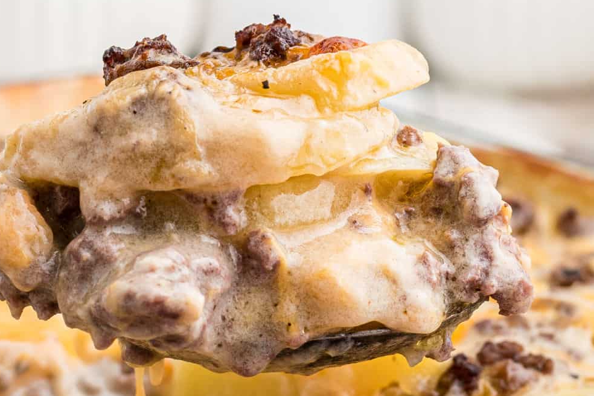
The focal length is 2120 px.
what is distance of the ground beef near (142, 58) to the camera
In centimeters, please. 43.5
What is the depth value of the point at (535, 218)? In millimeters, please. 570
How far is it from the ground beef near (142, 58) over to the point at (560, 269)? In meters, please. 0.149
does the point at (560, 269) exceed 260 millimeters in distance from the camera Yes
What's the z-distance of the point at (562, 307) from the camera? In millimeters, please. 505
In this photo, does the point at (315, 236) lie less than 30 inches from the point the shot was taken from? Yes
